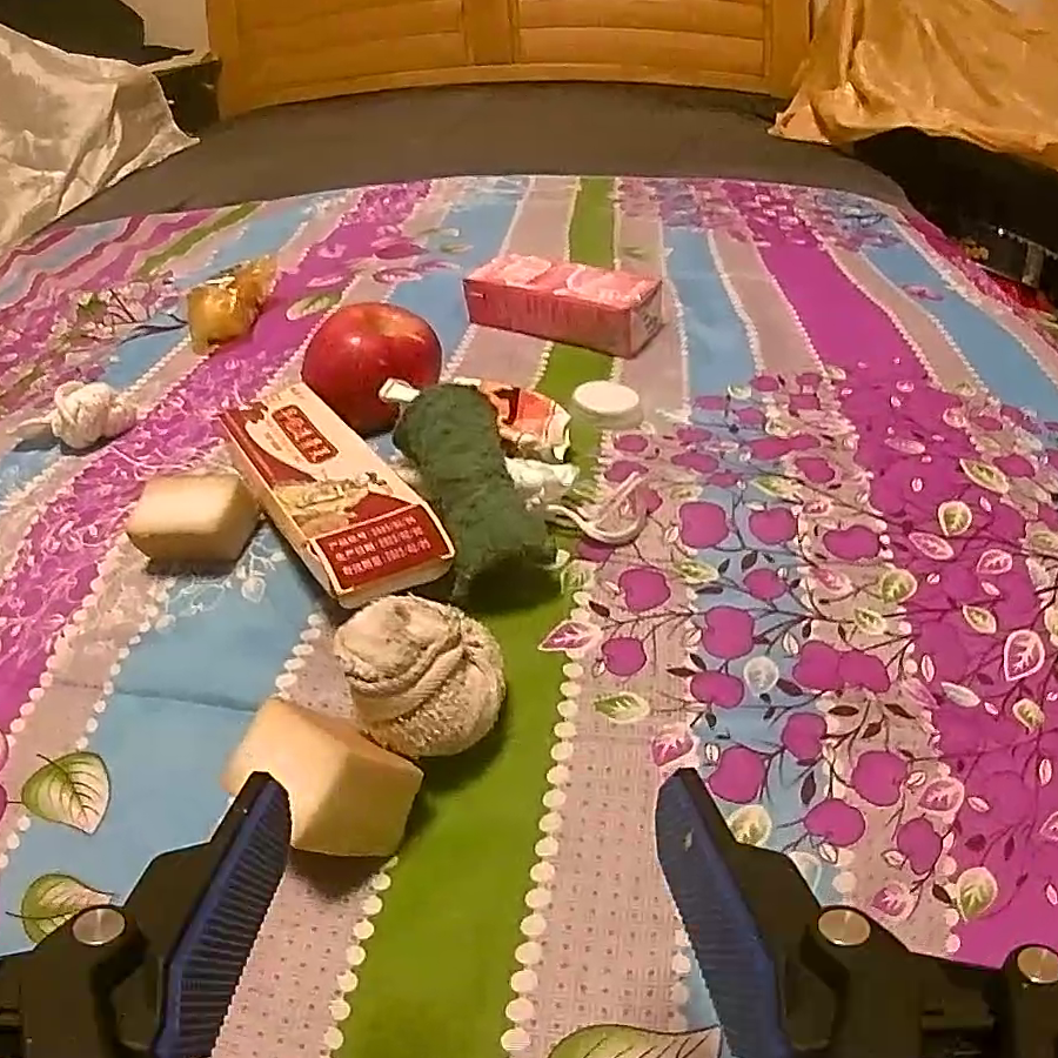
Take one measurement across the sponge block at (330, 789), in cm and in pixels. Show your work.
Physical size ≈ 5.7 cm
Opposite edges: (243, 736), (403, 835)
Size in pixels = √((403 - 243)² + (835 - 736)²) = 188 px
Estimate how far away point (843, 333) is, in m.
0.447
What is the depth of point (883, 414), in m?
0.365
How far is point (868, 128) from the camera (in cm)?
83.0
